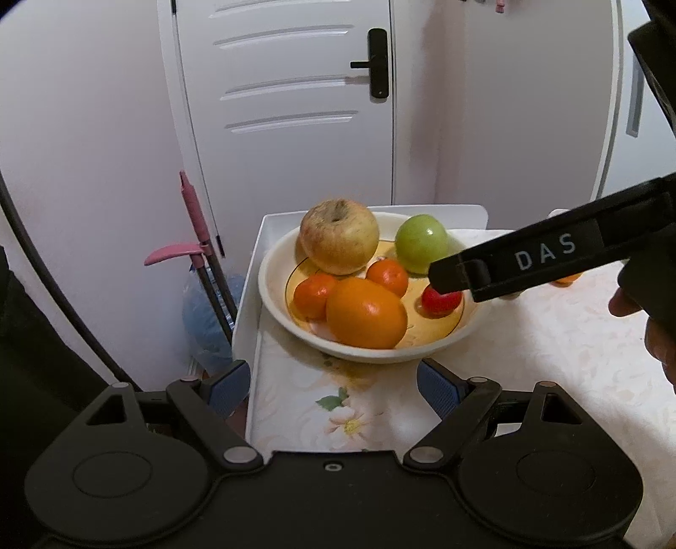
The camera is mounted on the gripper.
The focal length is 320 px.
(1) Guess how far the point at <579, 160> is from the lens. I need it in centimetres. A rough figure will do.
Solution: About 43 centimetres from the camera.
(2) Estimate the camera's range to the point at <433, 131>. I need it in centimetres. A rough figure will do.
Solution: 108 centimetres or so.
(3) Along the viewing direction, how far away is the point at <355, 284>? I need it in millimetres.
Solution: It's roughly 212 millimetres from the lens.
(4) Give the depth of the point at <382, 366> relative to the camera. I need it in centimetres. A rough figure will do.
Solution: 23 centimetres.
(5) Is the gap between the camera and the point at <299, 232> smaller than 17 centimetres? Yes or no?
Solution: no
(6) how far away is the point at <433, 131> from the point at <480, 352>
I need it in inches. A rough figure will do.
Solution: Close to 44 inches.
